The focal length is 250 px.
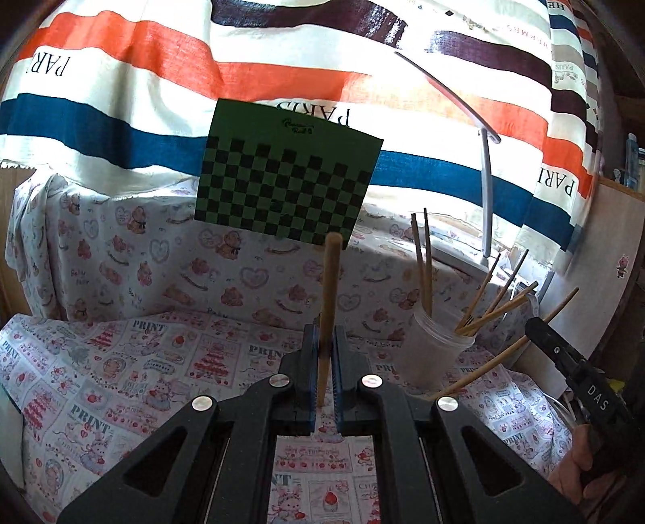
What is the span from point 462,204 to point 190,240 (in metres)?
0.45

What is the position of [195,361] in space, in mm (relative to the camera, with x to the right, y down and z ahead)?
(-144, 106, 244)

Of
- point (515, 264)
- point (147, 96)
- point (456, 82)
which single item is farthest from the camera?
point (515, 264)

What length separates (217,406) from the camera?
0.214 ft

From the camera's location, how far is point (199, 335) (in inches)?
11.06

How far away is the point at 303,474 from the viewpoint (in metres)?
0.16

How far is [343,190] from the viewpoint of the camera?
9.74 inches

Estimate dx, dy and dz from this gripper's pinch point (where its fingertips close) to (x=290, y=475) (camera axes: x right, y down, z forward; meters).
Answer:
(-0.026, 0.145, 0.030)

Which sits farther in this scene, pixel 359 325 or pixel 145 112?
pixel 359 325

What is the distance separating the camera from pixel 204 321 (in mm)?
305

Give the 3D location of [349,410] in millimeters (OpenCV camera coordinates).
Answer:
(9, 45, 70)

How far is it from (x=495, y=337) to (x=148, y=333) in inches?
25.61

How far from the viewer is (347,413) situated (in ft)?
0.23

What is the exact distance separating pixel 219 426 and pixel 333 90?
1.408 feet

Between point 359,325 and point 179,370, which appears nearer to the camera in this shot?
point 179,370

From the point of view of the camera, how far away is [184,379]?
0.21 metres

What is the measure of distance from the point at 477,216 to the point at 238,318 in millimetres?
438

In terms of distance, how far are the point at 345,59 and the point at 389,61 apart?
4.03 inches

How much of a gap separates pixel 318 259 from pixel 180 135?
0.24 meters

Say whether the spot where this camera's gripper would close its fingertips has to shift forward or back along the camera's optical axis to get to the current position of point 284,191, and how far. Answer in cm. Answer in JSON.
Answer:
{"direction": "forward", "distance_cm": 10.9}

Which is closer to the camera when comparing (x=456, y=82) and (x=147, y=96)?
(x=147, y=96)

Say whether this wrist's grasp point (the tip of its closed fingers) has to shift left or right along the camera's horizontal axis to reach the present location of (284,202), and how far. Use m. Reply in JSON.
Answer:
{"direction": "left", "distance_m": 0.038}

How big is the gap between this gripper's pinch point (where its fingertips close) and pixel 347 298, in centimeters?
21.3

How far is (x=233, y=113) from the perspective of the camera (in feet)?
0.63

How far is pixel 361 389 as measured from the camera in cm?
7.5

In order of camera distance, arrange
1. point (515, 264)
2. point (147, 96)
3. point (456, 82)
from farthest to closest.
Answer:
point (515, 264)
point (456, 82)
point (147, 96)

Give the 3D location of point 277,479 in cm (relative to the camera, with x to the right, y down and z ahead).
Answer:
(-3.7, 18.0, 15.2)
